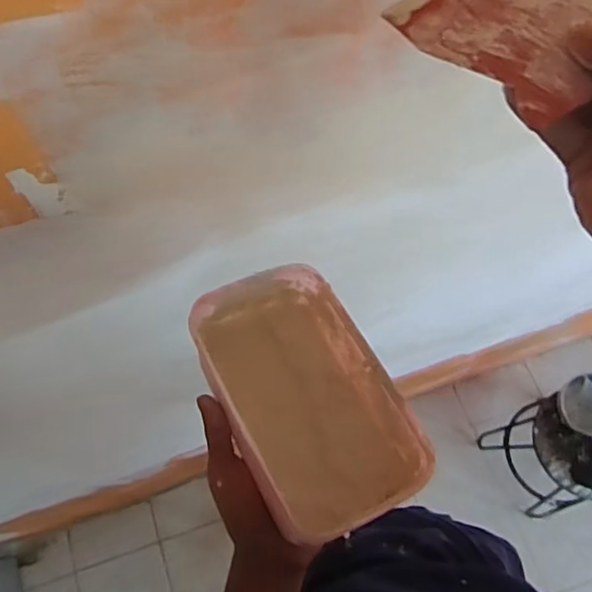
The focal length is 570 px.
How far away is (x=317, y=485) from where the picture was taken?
410 mm

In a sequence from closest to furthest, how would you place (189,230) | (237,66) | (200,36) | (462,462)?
(200,36), (237,66), (189,230), (462,462)

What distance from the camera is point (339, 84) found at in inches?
15.87

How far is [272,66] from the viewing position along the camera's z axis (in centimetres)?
36.6

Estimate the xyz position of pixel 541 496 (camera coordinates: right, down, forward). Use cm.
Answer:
(80.3, 65.5, 188.2)

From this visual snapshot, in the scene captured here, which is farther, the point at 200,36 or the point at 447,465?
the point at 447,465

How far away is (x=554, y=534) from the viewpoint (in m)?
2.16

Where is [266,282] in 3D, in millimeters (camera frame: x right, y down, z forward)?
(-22, -11, 439)

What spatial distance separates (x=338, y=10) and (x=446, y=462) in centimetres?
209.8

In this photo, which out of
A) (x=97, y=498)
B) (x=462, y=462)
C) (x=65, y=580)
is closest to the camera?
(x=97, y=498)

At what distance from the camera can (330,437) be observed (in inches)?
16.83

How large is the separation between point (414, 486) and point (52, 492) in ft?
4.56

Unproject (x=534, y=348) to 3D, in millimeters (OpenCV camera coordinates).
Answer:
(906, 200, 2184)

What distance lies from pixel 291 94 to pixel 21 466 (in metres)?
1.36

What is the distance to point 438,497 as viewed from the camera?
7.273ft

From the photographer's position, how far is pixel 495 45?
0.908 ft

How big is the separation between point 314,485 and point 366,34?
306 mm

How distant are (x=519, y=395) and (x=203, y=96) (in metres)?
2.16

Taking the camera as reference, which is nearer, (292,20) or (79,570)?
(292,20)

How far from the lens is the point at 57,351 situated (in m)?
1.39

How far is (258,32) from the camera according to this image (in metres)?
0.34

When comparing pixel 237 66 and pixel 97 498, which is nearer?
pixel 237 66

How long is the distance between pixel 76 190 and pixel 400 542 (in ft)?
1.39
